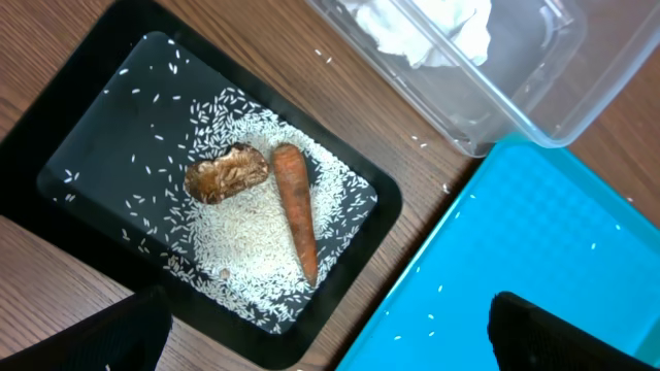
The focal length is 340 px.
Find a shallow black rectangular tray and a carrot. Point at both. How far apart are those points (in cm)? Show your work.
Shallow black rectangular tray: at (134, 19), depth ≈ 25.7 cm
Carrot: at (287, 156), depth ≈ 27.3 cm
Gap across the image ≈ 15.7 cm
Depth gap = 27.3 - 25.7 = 1.6 cm
Distance = sqrt(gap across the image^2 + depth gap^2) = sqrt(15.7^2 + 1.6^2) = 15.8 cm
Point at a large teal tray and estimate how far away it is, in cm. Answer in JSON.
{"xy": [539, 236], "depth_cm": 34.7}
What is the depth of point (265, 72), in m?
0.296
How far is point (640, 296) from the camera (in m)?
0.372
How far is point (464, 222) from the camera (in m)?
0.332
